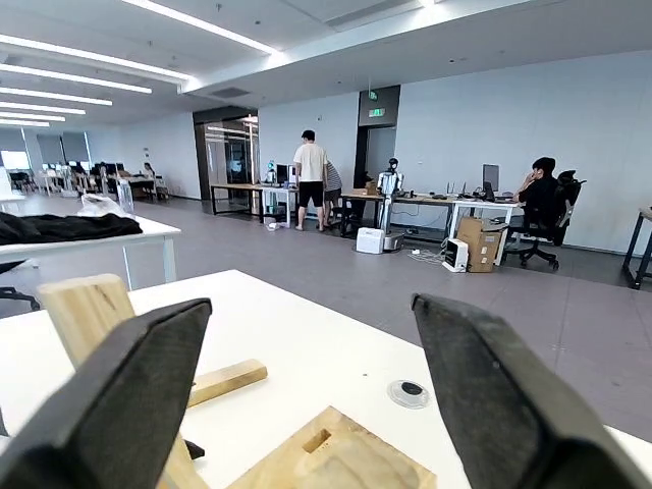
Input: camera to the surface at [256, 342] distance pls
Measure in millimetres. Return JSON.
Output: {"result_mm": 532}
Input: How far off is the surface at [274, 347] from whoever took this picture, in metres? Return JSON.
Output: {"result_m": 0.517}
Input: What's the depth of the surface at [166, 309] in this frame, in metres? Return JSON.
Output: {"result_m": 0.084}
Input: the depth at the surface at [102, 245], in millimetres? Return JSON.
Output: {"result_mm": 1284}
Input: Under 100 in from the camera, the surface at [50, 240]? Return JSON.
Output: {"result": true}
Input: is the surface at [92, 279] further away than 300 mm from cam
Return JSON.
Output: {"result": false}
